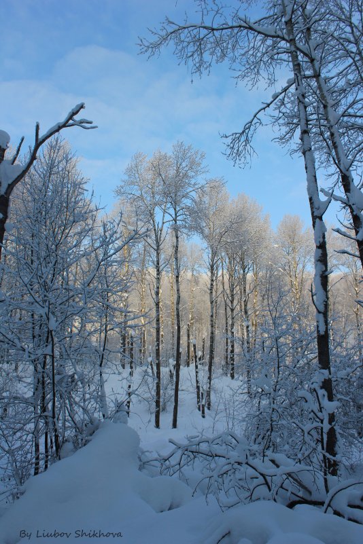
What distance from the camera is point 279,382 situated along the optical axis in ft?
17.0

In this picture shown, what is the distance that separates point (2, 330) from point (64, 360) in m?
1.02

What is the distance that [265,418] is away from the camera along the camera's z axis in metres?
4.95

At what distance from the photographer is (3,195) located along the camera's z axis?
214cm

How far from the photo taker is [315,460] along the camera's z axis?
335 centimetres

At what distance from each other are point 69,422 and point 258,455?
2604 millimetres

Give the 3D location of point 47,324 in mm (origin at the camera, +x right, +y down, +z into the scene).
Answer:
(-1606, 629, 3512)

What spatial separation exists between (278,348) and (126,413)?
9.93 feet

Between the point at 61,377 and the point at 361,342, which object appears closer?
the point at 61,377

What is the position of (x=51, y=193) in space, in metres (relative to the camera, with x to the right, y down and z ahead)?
(-2.25, -1.35, 5.05)

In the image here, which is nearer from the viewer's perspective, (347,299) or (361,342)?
(361,342)

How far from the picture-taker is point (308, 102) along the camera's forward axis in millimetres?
3670

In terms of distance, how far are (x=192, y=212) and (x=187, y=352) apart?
17.4 metres

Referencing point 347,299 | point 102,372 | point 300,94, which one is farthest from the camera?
point 347,299

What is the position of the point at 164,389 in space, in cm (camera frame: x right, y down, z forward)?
(-82, 553, 1374)

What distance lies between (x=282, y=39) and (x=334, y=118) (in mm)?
1364

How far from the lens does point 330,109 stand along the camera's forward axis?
3.88 m

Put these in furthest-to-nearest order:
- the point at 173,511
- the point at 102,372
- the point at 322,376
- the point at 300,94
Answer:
the point at 102,372 → the point at 300,94 → the point at 322,376 → the point at 173,511

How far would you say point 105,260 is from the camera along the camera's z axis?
4.70 metres

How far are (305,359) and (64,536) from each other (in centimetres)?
556

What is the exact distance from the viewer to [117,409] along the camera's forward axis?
168 inches

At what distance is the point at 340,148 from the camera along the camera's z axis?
143 inches

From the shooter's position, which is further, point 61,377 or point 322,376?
point 61,377
